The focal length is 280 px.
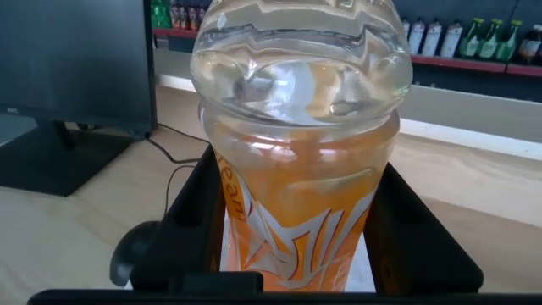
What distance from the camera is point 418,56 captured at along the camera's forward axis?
5.013 feet

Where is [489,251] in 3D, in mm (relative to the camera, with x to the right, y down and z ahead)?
(310, 135, 388)

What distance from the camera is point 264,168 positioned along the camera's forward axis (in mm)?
80

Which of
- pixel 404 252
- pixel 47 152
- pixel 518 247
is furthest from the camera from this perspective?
pixel 47 152

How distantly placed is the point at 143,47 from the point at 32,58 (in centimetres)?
19.3

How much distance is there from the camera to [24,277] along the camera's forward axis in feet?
1.121

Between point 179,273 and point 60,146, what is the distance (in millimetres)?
612

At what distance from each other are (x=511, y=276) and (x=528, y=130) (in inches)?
7.60

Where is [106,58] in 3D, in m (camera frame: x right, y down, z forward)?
(-0.238, -0.141, 0.410)

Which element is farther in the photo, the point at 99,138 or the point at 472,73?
the point at 472,73

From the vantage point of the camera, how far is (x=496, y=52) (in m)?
1.406

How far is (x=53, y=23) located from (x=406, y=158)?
0.578 meters

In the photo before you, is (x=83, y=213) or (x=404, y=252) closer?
(x=404, y=252)

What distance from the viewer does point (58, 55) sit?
42.3 centimetres

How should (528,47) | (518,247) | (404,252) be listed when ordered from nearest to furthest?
(404,252), (518,247), (528,47)

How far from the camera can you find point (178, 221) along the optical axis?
0.082 metres

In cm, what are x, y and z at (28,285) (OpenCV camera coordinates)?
(-28.4, 15.5, 33.3)

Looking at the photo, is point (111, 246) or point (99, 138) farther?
point (99, 138)

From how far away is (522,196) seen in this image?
0.416m

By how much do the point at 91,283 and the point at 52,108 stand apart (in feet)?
0.974

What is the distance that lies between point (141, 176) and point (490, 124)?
0.521m

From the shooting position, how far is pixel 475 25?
1422 millimetres

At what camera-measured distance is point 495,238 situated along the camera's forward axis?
40.7 cm
